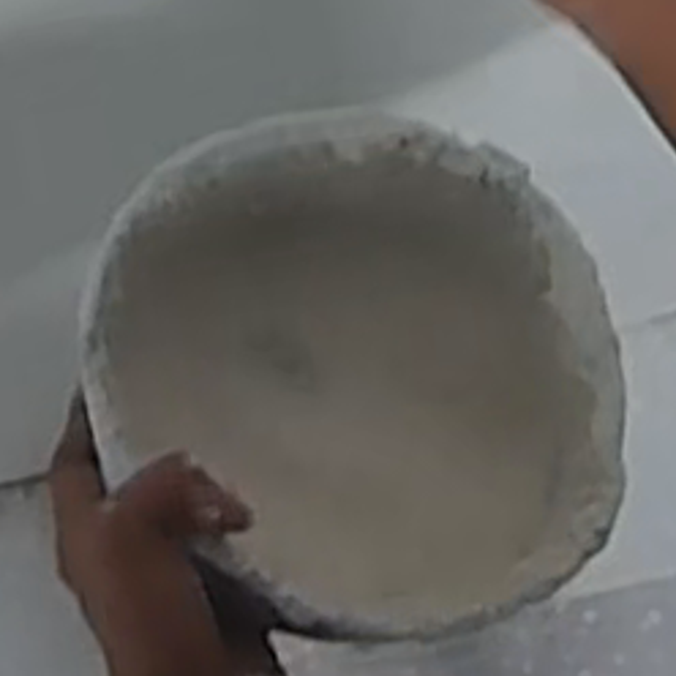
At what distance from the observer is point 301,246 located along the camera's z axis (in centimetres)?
62.2

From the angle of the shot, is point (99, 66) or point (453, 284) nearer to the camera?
point (453, 284)

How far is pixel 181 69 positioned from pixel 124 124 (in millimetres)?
66

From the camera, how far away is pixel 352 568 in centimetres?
62.9

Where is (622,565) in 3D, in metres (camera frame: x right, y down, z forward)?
(0.260, 0.208, 1.489)

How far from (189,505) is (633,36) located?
0.696 ft

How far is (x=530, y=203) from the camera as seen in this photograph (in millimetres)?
597

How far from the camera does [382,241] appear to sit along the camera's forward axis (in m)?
0.62

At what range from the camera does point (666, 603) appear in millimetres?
1413

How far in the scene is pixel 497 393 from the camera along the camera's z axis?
626 mm

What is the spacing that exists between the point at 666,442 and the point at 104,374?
3.345 ft

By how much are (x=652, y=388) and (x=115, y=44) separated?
0.56 m

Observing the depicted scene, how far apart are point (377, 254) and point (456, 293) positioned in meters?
0.03

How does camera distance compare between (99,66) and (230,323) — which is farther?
(99,66)

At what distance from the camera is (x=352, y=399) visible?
0.63 metres

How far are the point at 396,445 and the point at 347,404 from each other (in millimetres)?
25

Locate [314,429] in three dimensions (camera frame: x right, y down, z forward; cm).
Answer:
(-0.9, 3.5, 63.0)

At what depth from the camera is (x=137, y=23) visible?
136.5cm

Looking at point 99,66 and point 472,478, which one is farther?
point 99,66

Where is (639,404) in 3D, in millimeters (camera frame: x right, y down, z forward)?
(274, 61, 1492)

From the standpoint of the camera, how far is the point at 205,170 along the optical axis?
22.94 inches
